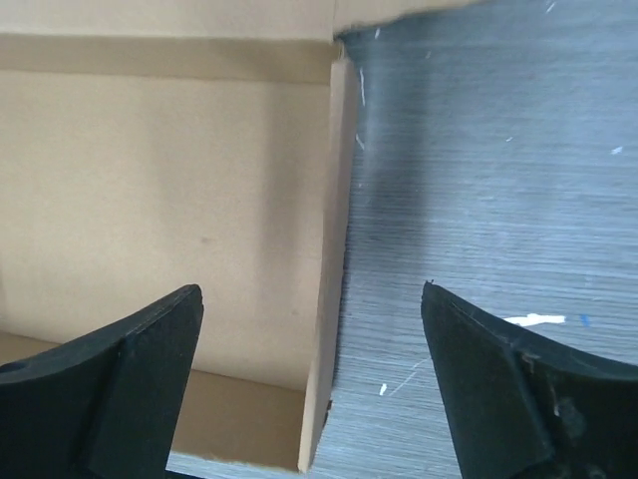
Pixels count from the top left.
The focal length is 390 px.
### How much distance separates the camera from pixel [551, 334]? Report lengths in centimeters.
20.6 centimeters.

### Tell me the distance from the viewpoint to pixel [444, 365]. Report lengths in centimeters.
12.6 centimeters.

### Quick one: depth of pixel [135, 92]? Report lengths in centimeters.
21.8 centimeters.

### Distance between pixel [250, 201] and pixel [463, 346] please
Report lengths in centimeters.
14.5 centimeters.

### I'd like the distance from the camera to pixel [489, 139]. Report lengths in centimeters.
18.8 centimeters.

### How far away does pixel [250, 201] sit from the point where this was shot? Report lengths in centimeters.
22.0 centimeters.

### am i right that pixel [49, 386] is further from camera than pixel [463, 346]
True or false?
False.

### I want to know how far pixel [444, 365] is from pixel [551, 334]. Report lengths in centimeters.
11.6 centimeters.

